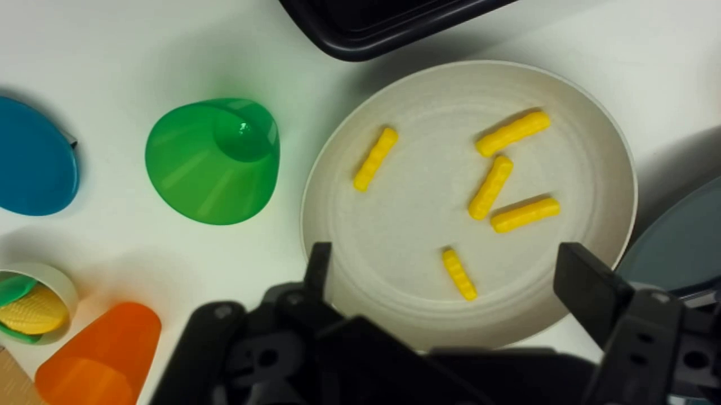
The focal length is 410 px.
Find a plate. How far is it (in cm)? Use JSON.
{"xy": [389, 225], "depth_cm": 34.8}
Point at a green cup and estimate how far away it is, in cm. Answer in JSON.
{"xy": [214, 144], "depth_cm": 27.7}
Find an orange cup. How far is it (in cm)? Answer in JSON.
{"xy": [93, 373], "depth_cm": 32.6}
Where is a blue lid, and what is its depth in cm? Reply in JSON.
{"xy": [38, 166], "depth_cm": 32.0}
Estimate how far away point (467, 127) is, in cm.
31.0
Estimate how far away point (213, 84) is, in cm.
29.9
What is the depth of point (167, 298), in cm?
38.8
